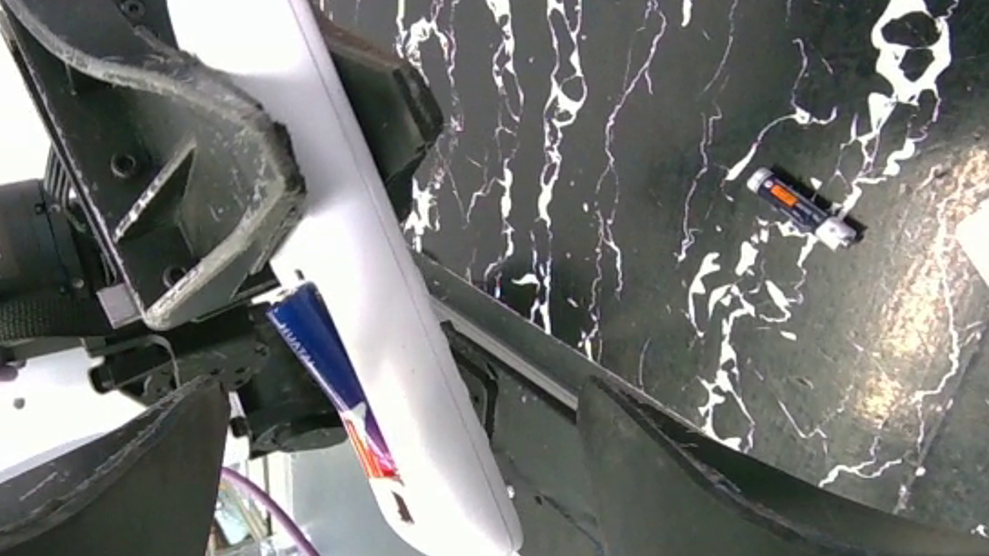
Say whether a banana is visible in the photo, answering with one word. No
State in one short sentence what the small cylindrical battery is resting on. The battery is on the dark, white-veined surface.
The distance from the gripper fingertips to the remote at pixel column 344, row 222 is what, in inches? 1.6 inches.
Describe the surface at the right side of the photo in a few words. Dark surface with white marble-like veins
